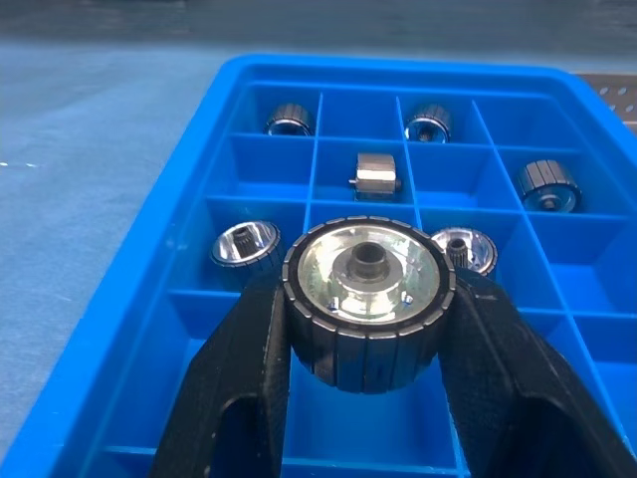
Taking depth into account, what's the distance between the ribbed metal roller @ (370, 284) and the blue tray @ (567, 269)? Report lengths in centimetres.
approx 16.1 cm
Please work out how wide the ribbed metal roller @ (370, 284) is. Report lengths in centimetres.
3.4 cm, roughly.
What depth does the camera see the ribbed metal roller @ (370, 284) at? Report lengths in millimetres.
It's 88 mm away.
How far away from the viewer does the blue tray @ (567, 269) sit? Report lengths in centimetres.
About 20.0 cm from the camera.
